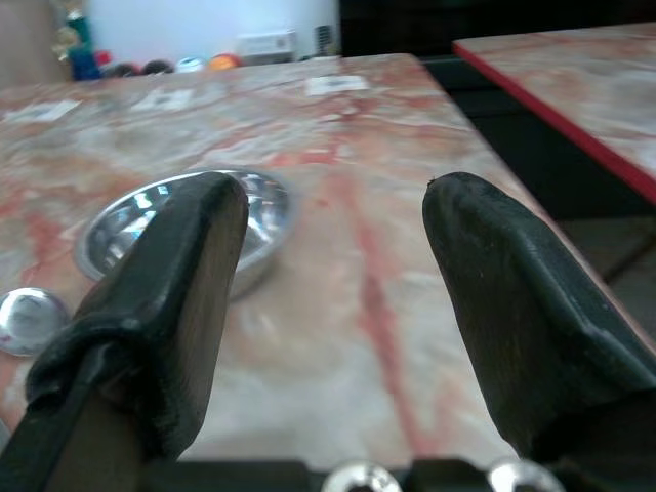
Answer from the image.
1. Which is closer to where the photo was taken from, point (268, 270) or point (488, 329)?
point (488, 329)
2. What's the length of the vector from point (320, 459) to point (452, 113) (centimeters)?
45.0
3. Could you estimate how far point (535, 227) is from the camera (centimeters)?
6.6
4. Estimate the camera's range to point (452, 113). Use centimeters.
51.6
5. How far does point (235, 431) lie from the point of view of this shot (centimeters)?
19.2
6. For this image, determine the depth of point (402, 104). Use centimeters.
55.6
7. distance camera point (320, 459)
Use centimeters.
18.0
